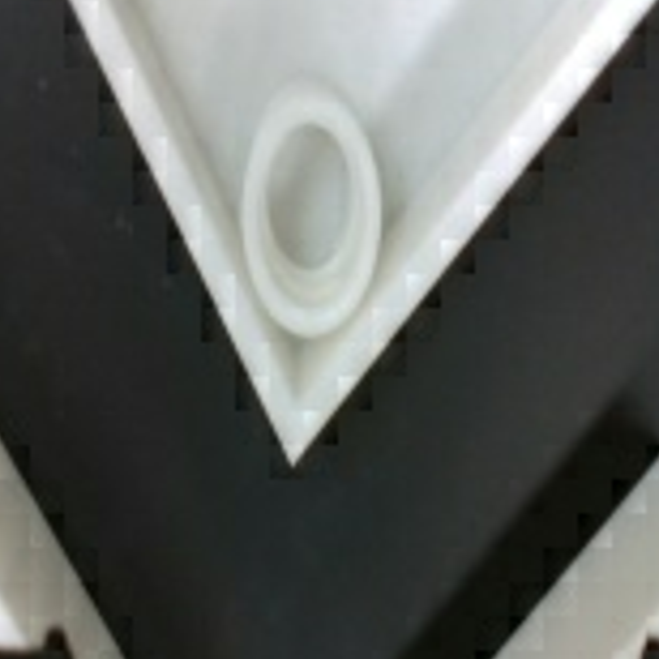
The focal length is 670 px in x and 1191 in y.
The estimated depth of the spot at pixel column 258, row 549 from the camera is 200 mm.
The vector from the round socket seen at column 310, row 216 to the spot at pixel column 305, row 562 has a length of 59 mm.
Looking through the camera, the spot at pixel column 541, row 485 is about 203 mm away.
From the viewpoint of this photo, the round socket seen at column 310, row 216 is 184 mm away.
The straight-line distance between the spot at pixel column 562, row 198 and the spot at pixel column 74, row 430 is 142 mm.
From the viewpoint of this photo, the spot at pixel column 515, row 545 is 205 mm away.
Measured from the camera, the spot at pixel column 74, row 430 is 191 mm away.
